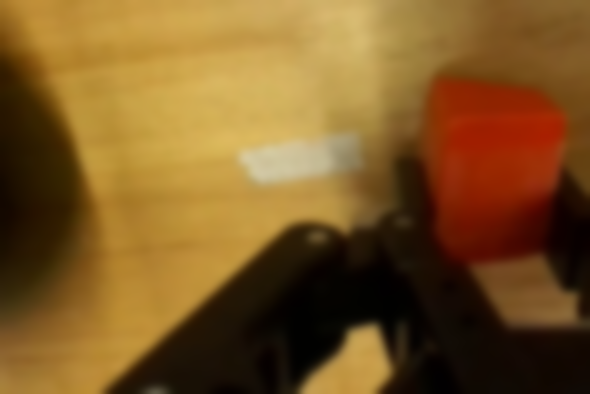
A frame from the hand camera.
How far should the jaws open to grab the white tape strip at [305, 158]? 0.013 m
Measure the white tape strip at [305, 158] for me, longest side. 0.040 m
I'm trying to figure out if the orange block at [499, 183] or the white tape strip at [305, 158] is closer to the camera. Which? the orange block
